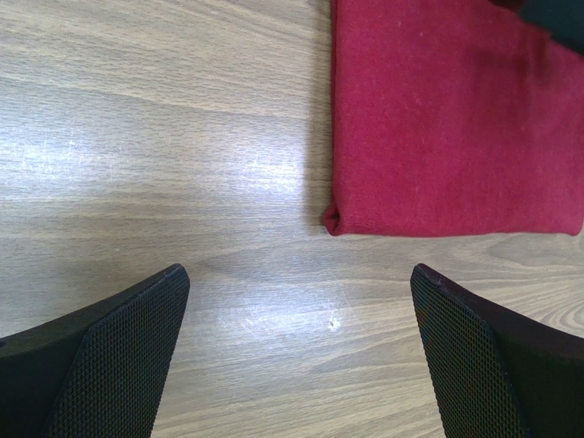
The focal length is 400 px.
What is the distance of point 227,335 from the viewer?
0.709ft

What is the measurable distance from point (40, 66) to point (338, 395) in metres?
0.236

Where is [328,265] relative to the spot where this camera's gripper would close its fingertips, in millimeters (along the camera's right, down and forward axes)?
(19, 8, 91)

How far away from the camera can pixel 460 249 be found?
0.286 meters

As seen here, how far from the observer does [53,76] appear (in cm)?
17.7

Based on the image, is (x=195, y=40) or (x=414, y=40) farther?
(x=414, y=40)

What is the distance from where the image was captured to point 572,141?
319 mm

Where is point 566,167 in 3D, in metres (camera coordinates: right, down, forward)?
(0.230, -0.043, 0.317)

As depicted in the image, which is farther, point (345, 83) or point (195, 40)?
point (345, 83)

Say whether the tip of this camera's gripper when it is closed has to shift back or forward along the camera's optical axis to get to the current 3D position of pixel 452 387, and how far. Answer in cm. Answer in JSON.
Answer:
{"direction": "back", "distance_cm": 4.5}

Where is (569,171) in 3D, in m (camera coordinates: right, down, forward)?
(0.234, -0.040, 0.318)

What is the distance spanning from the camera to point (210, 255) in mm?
210

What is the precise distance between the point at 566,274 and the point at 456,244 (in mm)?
147

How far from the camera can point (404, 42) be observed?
241 mm

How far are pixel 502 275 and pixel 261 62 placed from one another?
9.61 inches

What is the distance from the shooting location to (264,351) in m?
0.225

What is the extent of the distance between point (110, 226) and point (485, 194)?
23.6cm

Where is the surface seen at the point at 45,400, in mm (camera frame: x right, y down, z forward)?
(-45, 33, 73)

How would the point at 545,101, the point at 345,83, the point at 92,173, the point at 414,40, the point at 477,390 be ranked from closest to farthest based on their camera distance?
the point at 477,390 → the point at 92,173 → the point at 345,83 → the point at 414,40 → the point at 545,101

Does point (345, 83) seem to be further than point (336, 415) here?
No

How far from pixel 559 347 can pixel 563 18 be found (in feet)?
0.597

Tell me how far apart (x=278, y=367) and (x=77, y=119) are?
0.165 meters

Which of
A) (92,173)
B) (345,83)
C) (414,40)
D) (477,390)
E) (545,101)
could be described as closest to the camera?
(477,390)

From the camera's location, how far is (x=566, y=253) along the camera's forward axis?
0.344 meters

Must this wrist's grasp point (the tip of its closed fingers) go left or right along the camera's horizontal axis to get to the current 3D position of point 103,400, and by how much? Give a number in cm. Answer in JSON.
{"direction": "left", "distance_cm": 4.6}

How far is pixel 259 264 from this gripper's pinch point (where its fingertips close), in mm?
76

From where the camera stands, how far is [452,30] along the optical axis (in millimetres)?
256
